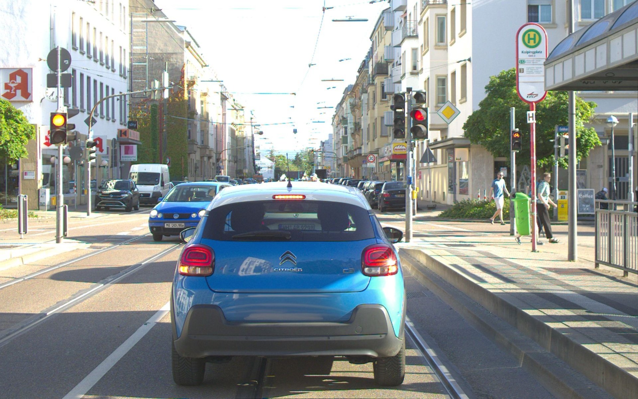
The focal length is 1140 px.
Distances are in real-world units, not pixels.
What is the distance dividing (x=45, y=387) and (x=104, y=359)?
1.32 meters

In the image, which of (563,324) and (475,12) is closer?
(563,324)

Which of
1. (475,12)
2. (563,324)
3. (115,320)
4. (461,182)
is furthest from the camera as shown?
(461,182)

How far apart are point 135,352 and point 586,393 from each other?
4175 millimetres

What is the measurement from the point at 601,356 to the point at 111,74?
63.6 meters

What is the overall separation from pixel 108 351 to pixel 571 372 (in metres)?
4.06

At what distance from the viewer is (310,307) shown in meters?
7.76

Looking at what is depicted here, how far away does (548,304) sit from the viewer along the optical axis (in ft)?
35.3

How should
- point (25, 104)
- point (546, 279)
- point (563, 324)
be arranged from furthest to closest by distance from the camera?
point (25, 104) → point (546, 279) → point (563, 324)

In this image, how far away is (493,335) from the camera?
10.8 meters

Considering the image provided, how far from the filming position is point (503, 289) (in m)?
12.4

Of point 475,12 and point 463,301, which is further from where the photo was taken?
point 475,12

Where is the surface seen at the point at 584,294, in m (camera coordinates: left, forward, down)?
(-2.82, 12.01, 1.04)

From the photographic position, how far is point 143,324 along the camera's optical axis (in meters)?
11.9

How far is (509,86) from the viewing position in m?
44.8

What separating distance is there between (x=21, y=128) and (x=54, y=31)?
1167 cm

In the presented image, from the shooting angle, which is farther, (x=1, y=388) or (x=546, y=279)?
(x=546, y=279)

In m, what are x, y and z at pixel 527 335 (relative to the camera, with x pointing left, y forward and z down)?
(-1.88, 10.18, 1.24)

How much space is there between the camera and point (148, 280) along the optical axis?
56.3ft

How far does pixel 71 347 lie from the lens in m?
10.4

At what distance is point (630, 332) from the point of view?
8.82m

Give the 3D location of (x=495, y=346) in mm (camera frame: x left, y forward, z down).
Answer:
(-1617, 10281, 1358)

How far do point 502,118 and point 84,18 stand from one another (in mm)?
27665
